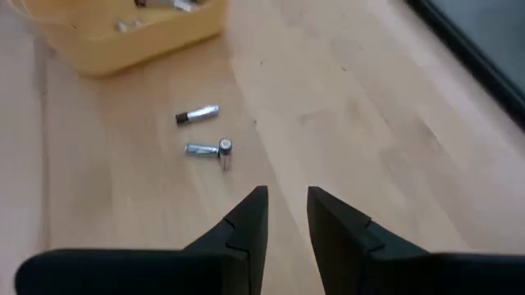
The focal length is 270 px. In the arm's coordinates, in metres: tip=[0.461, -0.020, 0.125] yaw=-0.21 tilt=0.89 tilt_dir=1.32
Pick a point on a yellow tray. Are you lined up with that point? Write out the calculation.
Yellow tray: at (77, 42)
Spot straight below the gripper: (268, 247)
Offset right in the picture: about -0.170 m
Offset up in the picture: about 0.154 m
Picture right, in the arm's axes = (cos(yaw), sin(yaw)) = (cos(-0.21), sin(-0.21)) = (0.978, -0.208)
Picture up, in the arm's axes = (-sin(yaw), cos(yaw)) = (0.208, 0.978)
Move = offset right * picture right + offset up * picture up = -0.170 * (0.978, -0.208) + 0.154 * (0.208, 0.978) = (-0.134, 0.186) m
New position = tip + move = (0.461, -0.020) + (-0.134, 0.186) = (0.327, 0.166) m
Distance to move = sqrt((-0.134)^2 + 0.186^2) = 0.229 m
Lined up (within 0.02 m)? 0.229 >= 0.02, so no
